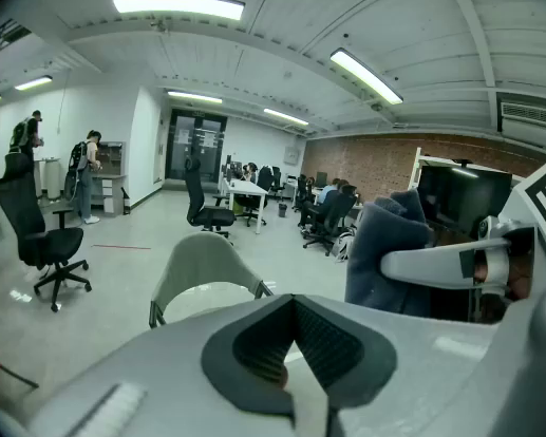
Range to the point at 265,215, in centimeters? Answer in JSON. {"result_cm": 381.9}
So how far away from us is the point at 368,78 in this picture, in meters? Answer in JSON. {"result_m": 1.312}
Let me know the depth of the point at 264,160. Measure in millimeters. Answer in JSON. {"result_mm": 5454}
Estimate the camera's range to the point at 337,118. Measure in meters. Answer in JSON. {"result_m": 3.701}
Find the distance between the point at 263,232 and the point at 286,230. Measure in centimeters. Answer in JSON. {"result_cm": 51.9}
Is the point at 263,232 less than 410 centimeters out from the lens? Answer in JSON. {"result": true}
